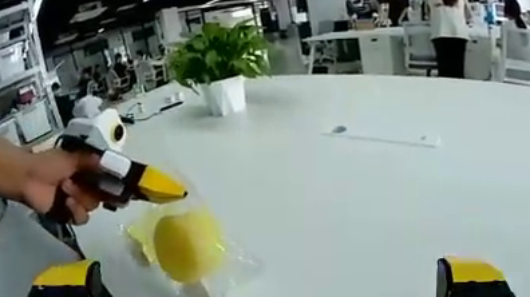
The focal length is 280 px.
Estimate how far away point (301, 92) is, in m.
1.050
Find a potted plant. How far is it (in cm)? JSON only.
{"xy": [212, 62], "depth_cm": 81.5}
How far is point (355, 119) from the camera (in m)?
0.723
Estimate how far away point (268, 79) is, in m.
1.406
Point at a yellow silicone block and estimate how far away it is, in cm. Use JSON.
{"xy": [189, 238], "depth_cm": 25.2}
